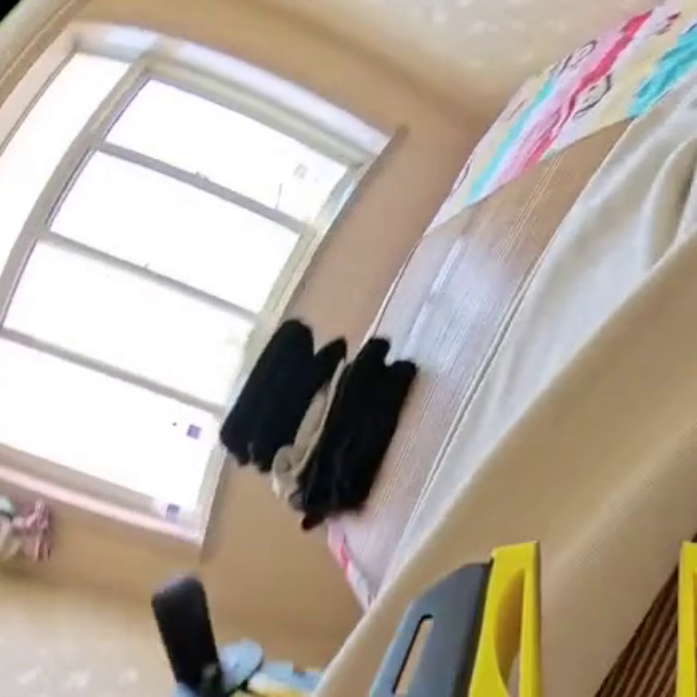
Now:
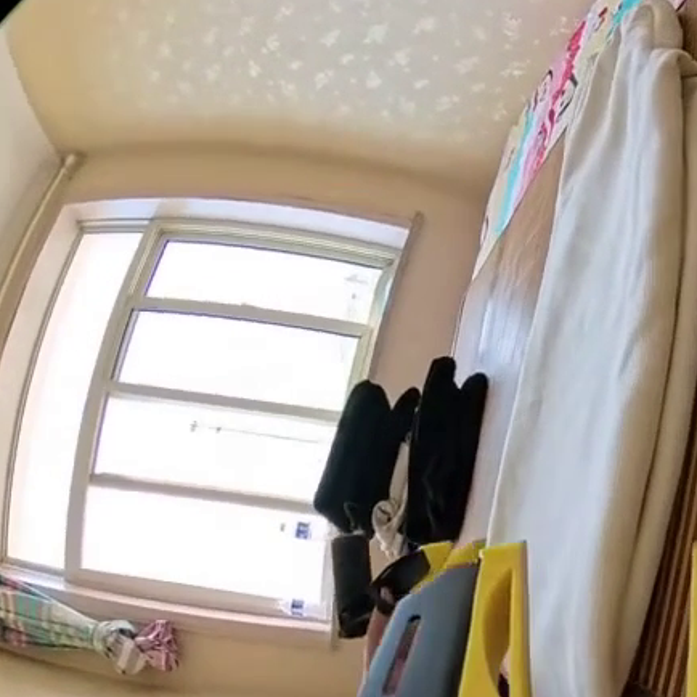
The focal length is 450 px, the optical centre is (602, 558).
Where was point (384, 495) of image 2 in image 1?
[289, 441]
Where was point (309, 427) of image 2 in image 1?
[225, 321]
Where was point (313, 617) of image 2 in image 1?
[187, 524]
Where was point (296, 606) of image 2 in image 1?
[172, 509]
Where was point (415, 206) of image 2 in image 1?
[404, 116]
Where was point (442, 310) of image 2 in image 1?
[391, 239]
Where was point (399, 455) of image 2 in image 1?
[311, 405]
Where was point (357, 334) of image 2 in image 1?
[300, 232]
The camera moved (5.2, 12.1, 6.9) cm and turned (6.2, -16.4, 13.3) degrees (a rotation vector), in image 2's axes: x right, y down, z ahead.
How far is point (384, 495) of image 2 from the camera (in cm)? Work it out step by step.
Match in image 1: (289, 441)
Lens distortion: too large to triangulate
Estimated depth ≈ 101.7 cm
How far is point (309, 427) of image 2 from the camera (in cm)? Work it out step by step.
Match in image 1: (225, 321)
Lens distortion: too large to triangulate
Estimated depth ≈ 176.0 cm
